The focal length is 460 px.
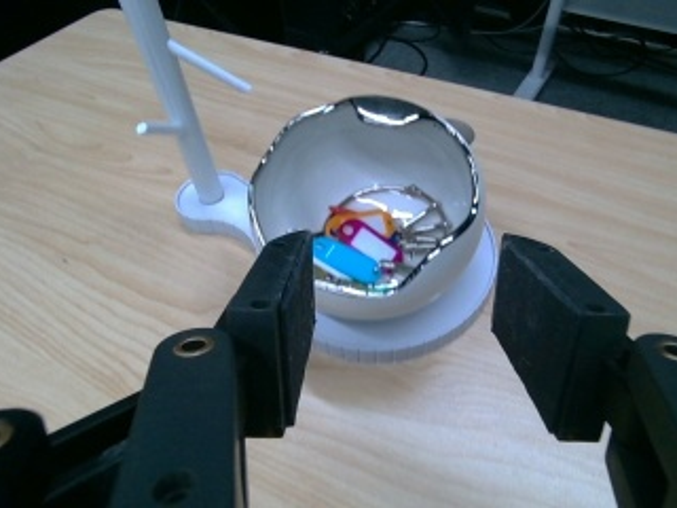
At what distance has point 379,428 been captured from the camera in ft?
0.854

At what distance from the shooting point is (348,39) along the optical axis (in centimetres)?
171.2

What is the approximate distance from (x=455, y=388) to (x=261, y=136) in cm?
29.8

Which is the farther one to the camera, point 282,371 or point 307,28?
point 307,28

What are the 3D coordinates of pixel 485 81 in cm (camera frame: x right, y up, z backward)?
(53.3, 62.4, -162.9)

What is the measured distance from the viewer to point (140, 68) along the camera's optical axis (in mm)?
548

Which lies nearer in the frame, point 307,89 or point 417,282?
point 417,282

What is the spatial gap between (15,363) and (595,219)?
422 mm

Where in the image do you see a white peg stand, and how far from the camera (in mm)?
[168,87], 298 mm

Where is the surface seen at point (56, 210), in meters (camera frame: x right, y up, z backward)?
(-0.239, 0.037, -0.405)

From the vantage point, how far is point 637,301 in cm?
29.4

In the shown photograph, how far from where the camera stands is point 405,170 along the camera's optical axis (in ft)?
1.054

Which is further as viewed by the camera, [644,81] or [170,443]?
[644,81]

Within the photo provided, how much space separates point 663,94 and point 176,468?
1.929 meters

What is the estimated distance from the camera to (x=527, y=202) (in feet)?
1.185

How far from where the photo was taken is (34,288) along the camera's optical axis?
351mm

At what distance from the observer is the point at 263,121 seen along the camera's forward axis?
0.463 meters

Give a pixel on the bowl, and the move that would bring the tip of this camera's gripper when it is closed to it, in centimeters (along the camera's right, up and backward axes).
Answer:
(364,159), offset (0.3, 7.3, -21.4)

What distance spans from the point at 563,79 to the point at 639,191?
1.482 metres
